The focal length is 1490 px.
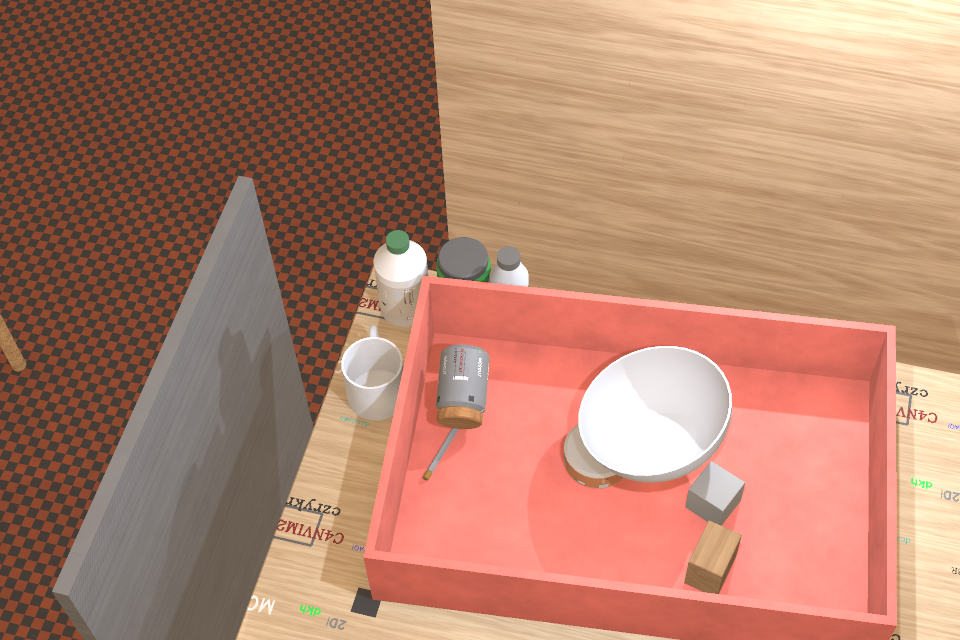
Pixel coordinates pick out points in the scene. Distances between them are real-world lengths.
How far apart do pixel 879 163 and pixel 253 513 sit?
1.094 metres

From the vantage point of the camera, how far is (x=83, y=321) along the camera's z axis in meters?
3.020

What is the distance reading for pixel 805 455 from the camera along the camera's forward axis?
1894 mm

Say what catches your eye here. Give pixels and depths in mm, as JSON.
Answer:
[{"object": "mug", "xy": [372, 376], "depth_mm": 1978}, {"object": "pencil", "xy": [440, 454], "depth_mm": 1902}]

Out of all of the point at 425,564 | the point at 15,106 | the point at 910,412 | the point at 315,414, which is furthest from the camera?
the point at 15,106

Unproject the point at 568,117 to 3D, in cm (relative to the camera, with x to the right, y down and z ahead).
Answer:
(13.5, -31.0, 227.9)

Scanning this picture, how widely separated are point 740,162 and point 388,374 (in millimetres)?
667

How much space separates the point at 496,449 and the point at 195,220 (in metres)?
1.442

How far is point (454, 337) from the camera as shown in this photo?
201.0cm

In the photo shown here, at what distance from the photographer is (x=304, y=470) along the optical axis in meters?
1.906

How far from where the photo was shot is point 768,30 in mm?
2028

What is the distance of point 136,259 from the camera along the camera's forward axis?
310.4 cm

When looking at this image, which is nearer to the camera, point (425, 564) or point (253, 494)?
point (425, 564)

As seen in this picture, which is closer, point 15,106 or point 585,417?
point 585,417

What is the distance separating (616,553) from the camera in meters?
1.826

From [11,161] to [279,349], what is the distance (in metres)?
1.259

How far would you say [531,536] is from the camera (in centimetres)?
184.2

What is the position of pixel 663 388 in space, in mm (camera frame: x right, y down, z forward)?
(233, 87, 1888)
